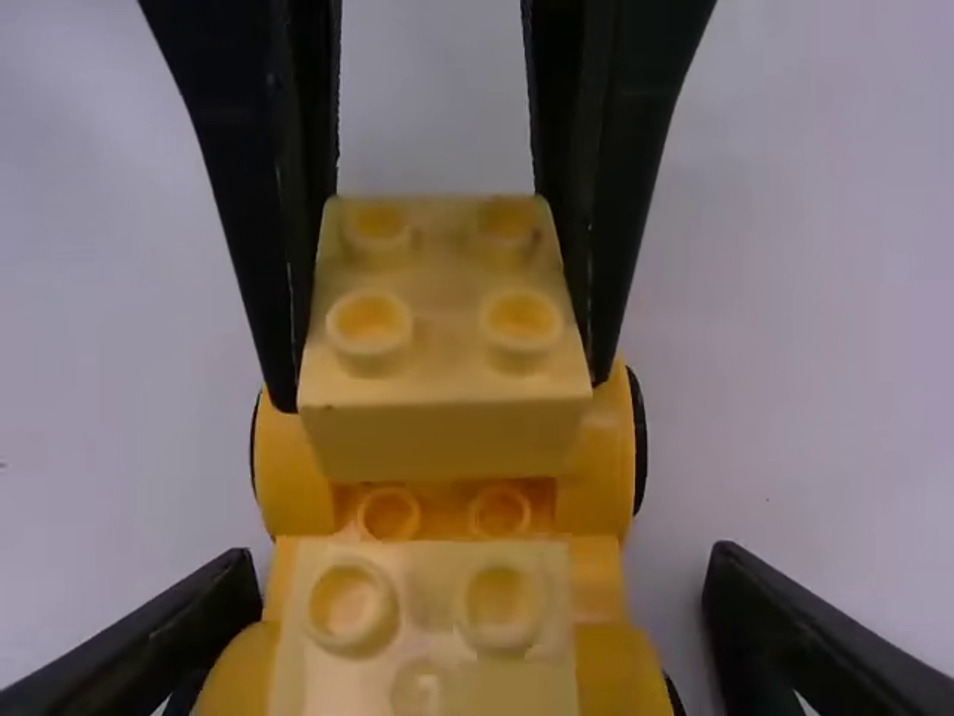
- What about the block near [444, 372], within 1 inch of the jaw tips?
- No.
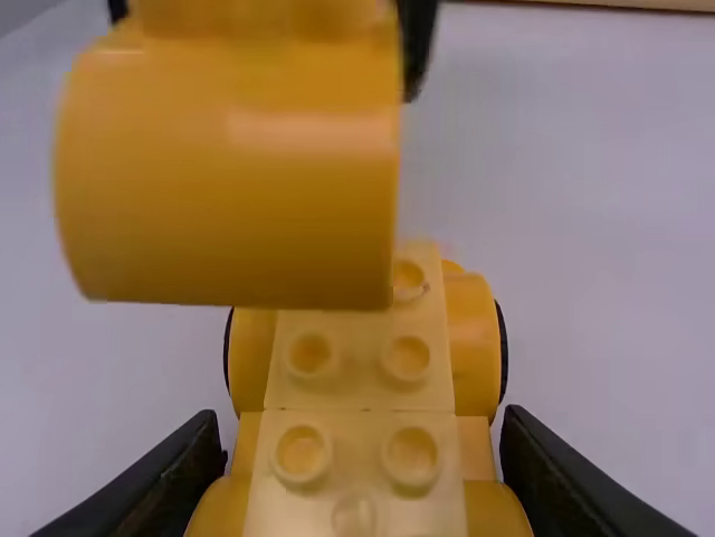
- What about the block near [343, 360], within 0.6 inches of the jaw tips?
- No.
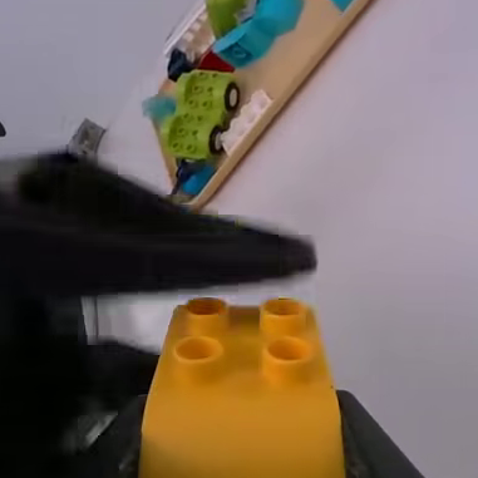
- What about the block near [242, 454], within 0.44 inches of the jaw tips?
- No.
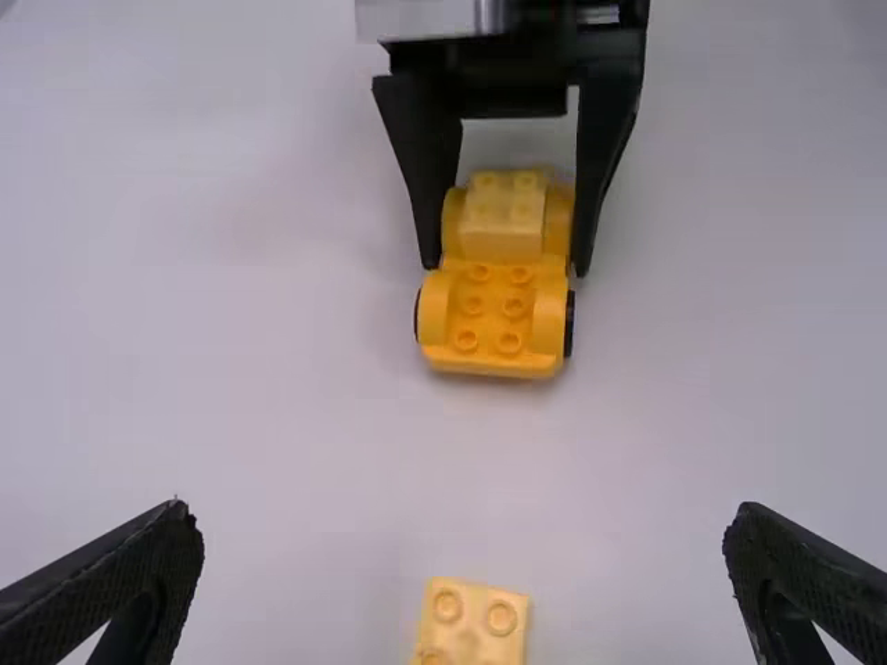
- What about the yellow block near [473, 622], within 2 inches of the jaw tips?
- No.
